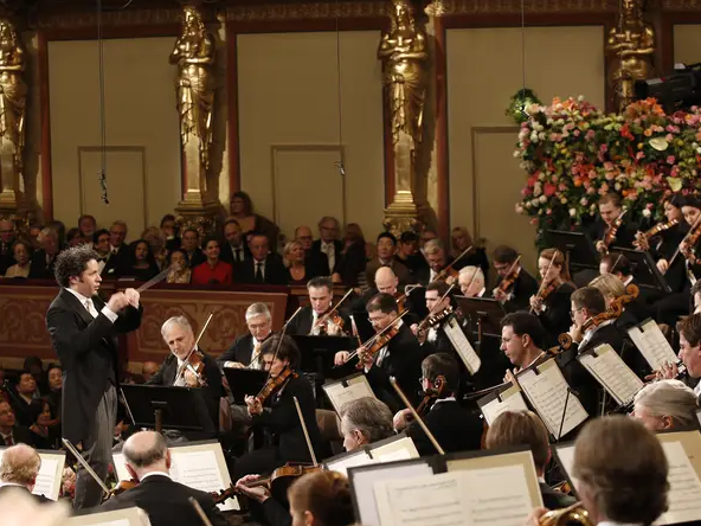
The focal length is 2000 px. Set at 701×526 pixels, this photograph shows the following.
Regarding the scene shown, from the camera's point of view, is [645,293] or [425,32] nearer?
[645,293]

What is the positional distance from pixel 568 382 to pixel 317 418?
164cm

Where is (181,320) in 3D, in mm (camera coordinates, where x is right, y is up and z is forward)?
(-1010, -344, 11951)

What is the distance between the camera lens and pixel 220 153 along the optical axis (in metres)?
21.4

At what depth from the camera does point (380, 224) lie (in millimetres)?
20575

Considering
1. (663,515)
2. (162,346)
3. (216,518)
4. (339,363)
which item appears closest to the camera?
(663,515)

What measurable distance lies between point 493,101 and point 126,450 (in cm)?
1259

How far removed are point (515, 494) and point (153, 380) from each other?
22.2 feet

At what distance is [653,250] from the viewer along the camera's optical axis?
14624mm

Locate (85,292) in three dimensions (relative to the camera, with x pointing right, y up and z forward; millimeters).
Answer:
(-1432, -157, 10807)

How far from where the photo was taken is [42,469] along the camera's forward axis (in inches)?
355

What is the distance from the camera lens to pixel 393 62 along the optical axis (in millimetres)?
19675

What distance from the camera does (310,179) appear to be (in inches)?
827

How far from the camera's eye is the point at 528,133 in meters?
16.2

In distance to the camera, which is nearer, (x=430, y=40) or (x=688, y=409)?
(x=688, y=409)

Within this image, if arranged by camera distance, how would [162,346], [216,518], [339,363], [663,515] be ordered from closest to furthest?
[663,515]
[216,518]
[339,363]
[162,346]

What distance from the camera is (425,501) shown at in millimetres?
5430

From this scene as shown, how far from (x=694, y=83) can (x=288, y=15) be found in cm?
596

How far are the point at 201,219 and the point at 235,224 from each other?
1.68m

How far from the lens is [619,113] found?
18.5m

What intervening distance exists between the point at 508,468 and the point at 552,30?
557 inches

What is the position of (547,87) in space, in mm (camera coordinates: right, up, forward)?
(1922, 1714, 19440)

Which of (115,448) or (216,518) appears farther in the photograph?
(115,448)
